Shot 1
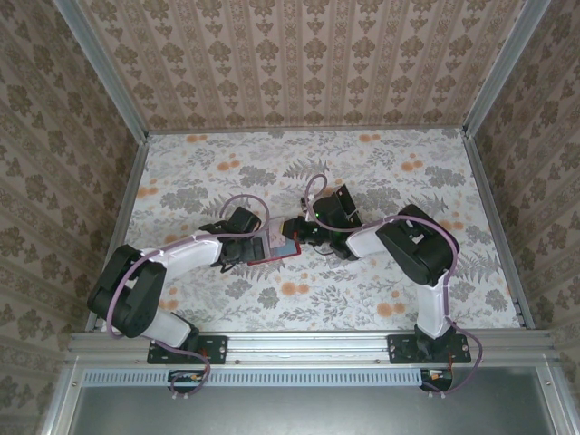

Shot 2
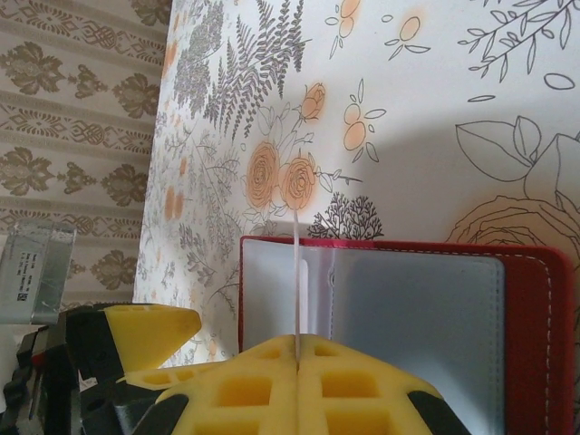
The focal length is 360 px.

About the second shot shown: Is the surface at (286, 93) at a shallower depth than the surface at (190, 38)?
yes
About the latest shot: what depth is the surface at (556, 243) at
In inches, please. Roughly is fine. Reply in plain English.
The depth is 3 inches.
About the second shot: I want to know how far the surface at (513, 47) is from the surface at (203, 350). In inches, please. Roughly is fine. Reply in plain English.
It's about 10 inches.
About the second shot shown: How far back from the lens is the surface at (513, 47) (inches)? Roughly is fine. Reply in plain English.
Its depth is about 4 inches.
